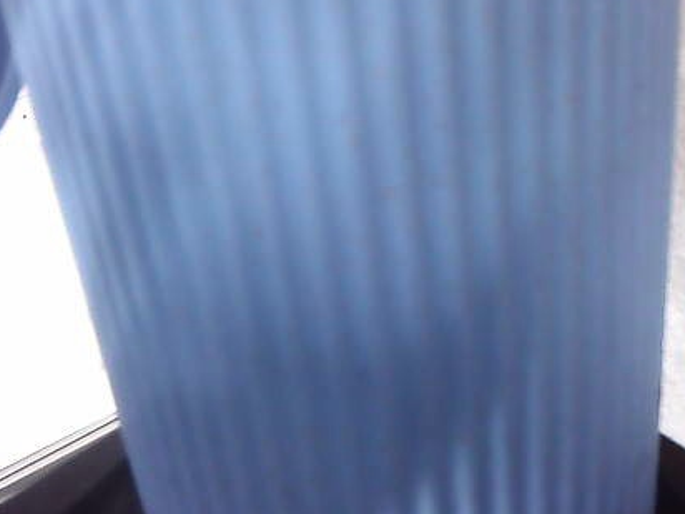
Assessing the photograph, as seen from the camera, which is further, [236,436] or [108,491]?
[108,491]

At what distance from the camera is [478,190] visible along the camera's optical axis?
63 millimetres

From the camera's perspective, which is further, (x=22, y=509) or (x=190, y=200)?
(x=22, y=509)

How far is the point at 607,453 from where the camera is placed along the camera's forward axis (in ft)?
0.251

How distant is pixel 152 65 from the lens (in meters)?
0.063

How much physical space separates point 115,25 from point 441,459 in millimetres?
48

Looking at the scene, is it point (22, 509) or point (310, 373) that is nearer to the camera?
point (310, 373)

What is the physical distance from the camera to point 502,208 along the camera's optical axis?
6.4 cm

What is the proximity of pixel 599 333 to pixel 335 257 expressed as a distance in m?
0.027

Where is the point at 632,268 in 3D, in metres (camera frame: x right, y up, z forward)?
(0.028, -0.001, 0.073)

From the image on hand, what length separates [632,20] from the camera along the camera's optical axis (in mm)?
65

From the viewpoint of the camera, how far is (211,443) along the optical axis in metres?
0.075

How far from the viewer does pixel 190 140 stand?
0.211ft

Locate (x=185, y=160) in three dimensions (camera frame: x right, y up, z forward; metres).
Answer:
(-0.013, 0.008, 0.065)

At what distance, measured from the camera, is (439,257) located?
0.212 feet

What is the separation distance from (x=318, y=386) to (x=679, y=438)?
0.323 meters

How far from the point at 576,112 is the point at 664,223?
0.020 meters

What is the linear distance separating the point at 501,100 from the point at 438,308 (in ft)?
0.061

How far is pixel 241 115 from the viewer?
62mm

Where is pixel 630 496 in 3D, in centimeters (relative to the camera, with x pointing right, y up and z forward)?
(3.2, -2.6, 8.2)

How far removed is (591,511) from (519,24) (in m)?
0.049
